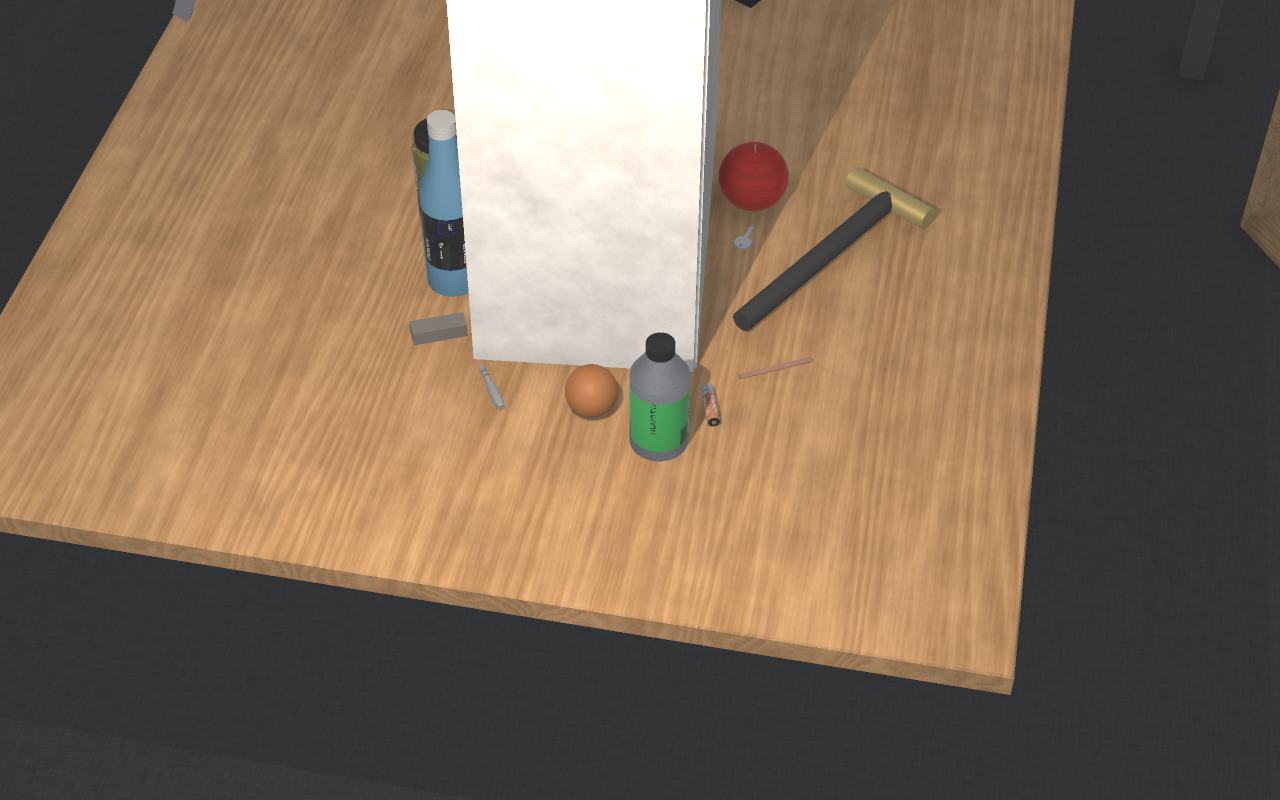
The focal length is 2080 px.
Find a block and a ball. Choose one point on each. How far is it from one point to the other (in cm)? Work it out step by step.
Block: at (438, 328), depth: about 227.9 cm
Ball: at (591, 390), depth: about 217.2 cm
Offset across the image: about 18.3 cm
Depth offset = 227.9 - 217.2 = 10.7 cm
Distance = sqrt(offset across the image^2 + depth offset^2) = sqrt(18.3^2 + 10.7^2) = 21.2 cm
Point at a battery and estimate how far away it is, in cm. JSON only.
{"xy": [710, 405], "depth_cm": 220.7}
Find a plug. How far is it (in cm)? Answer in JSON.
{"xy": [492, 389], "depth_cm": 222.7}
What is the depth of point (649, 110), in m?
2.000
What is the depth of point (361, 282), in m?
2.353
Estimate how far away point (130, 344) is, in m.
2.284
